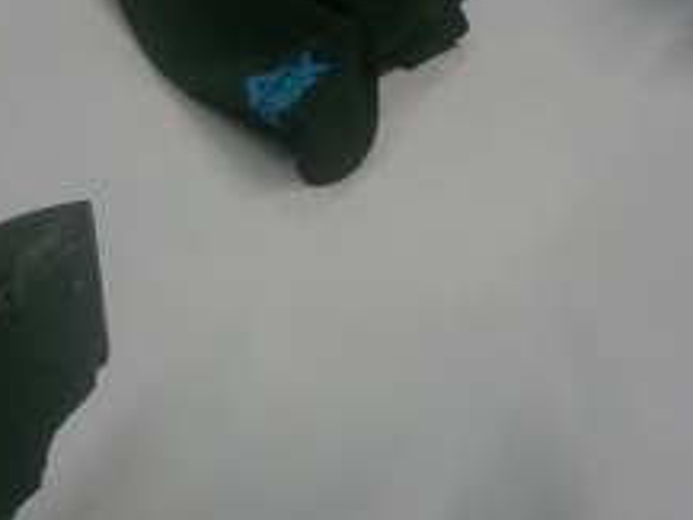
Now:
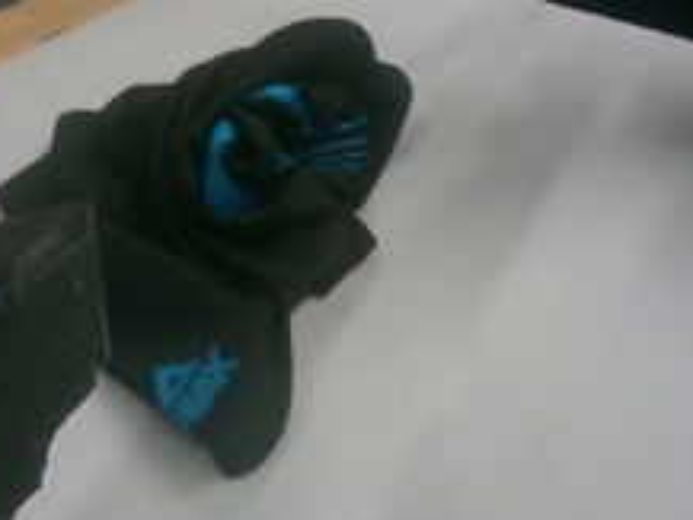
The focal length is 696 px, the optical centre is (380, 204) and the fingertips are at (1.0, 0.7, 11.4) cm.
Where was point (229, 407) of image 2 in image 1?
[316, 112]
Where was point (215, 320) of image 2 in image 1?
[308, 32]
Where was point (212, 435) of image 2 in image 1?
[297, 143]
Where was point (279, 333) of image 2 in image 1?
[368, 78]
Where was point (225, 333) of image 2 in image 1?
[317, 43]
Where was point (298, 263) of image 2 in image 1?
[392, 7]
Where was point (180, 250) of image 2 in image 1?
out of view
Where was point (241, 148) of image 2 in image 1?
out of view
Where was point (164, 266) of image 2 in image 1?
out of view
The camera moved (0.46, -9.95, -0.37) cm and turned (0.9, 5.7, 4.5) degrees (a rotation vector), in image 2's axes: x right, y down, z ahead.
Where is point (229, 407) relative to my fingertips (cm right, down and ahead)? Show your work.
Same point in image 1: (316, 112)
Lens distortion: small
With the camera's turn undone = (316, 112) rotated by (-0.9, -5.7, -4.5) degrees = (239, 130)
Parallax in y = 130 − 407 = -277 px
Pixels from centre = 130 − 204 = -74 px
Depth = (focal length × move down − pixels from centre × move ahead) / parallax = (696 × (-9.95) − (-74) × (-0.37)) / (-277) = (-6925.2 − 27.38) / (-277) = -6952.58 / (-277) = 25.1 cm
Right of the camera = (x − centre x) × depth / focal length = (229 − 380) × 25.1 / 696 = -5.4 cm
Down from the camera = (y − centre y) × depth / focal length = (407 − 204) × 25.1 / 696 = 7.3 cm
From the fingertips = (right, down, depth) − fingertips = (-5.4, 7.3, 25.1) − (1.0, 0.7, 11.4) = (-6.4, 6.6, 13.7) cm
Between the fingers? no
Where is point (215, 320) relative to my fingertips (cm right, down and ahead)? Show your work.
Same point in image 1: (308, 32)
Lens distortion: small
With the camera's turn undone = (308, 32) rotated by (-0.9, -5.7, -4.5) degrees = (224, 50)
Parallax in y = 50 − 320 = -270 px
Pixels from centre = 50 − 204 = -154 px
Depth = (focal length × move down − pixels from centre × move ahead) / parallax = (696 × (-9.95) − (-154) × (-0.37)) / (-270) = (-6925.2 − 56.98) / (-270) = -6982.18 / (-270) = 25.9 cm
Right of the camera = (x − centre x) × depth / focal length = (215 − 380) × 25.9 / 696 = -6.1 cm
Down from the camera = (y − centre y) × depth / focal length = (320 − 204) × 25.9 / 696 = 4.3 cm
From the fingertips = (right, down, depth) − fingertips = (-6.1, 4.3, 25.9) − (1.0, 0.7, 11.4) = (-7.1, 3.6, 14.5) cm
Between the fingers? no
